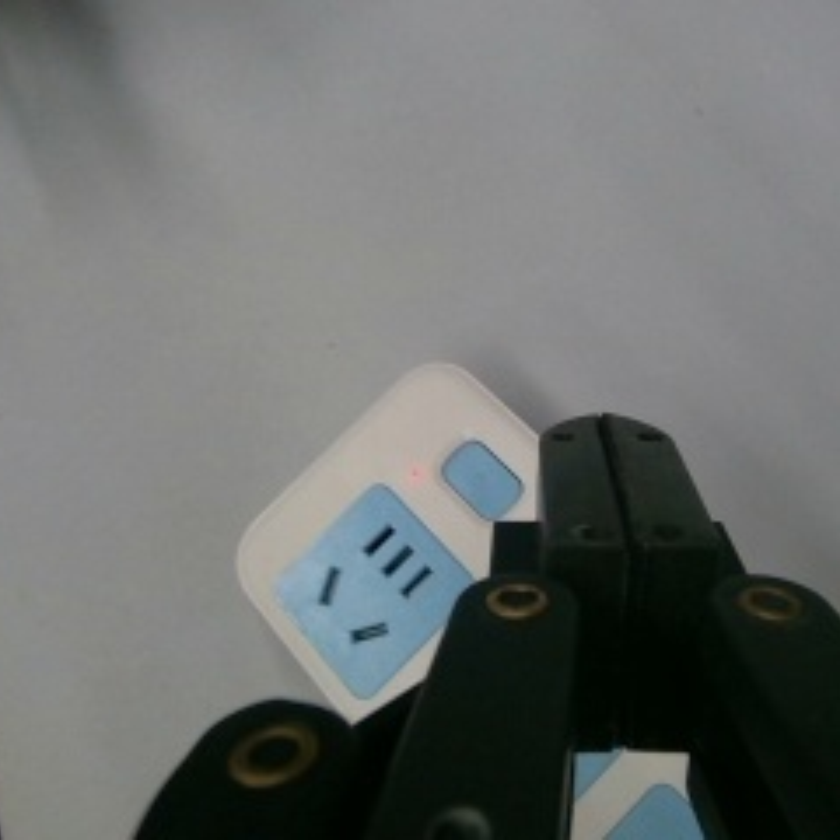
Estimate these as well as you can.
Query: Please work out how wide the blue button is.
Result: 0.012 m
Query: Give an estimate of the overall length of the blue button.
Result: 0.018 m
